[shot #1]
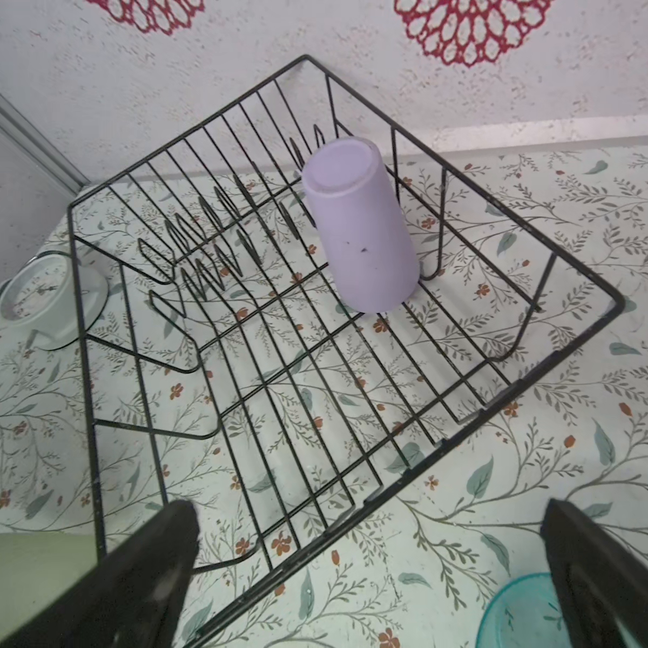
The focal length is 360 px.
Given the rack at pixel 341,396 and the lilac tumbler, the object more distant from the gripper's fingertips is the rack.
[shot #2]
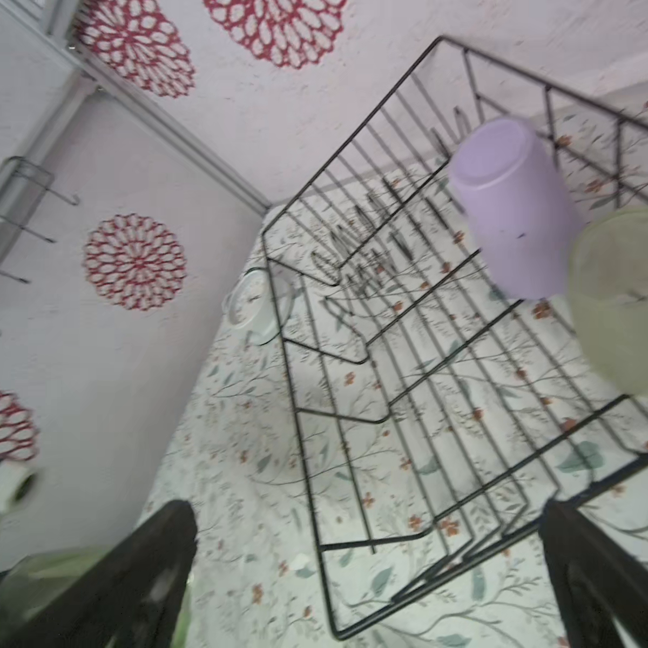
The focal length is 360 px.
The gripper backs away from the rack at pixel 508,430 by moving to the left.
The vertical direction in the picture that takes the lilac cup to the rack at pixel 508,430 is down.
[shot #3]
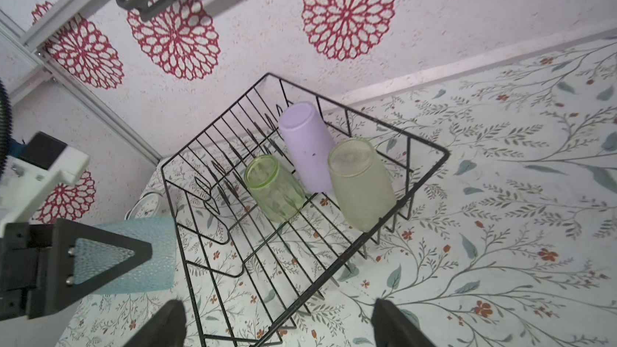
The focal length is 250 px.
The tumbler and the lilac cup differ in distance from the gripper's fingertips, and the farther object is the lilac cup.
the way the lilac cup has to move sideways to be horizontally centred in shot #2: left.
